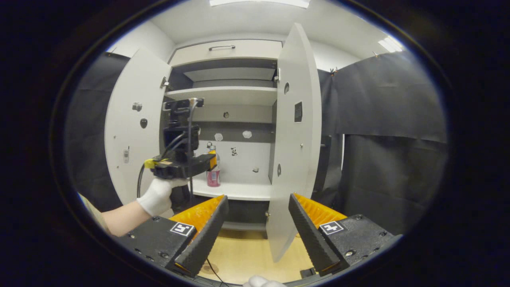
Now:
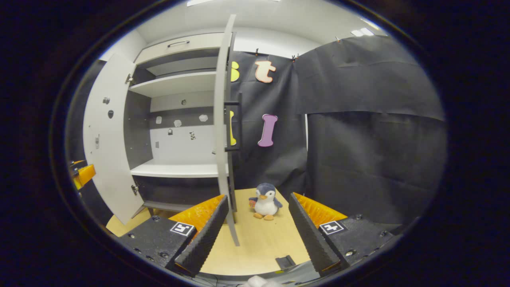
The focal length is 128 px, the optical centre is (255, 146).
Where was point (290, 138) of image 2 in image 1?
[327, 157]
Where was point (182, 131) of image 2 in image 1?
[223, 145]
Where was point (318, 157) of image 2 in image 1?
[353, 178]
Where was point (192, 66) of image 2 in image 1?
[236, 76]
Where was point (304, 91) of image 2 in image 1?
[345, 109]
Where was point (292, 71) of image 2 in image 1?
[332, 86]
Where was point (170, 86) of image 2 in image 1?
[213, 97]
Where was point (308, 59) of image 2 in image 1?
[348, 75]
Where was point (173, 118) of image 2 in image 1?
[214, 131]
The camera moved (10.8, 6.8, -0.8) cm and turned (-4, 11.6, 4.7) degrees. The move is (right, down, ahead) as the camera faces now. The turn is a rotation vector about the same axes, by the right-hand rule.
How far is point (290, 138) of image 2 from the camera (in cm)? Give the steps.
Match in image 1: (327, 157)
Lens distortion: too large to triangulate
Estimated depth ≈ 106.5 cm
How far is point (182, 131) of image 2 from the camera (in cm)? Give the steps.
Match in image 1: (223, 145)
Lens distortion: too large to triangulate
Estimated depth ≈ 62.8 cm
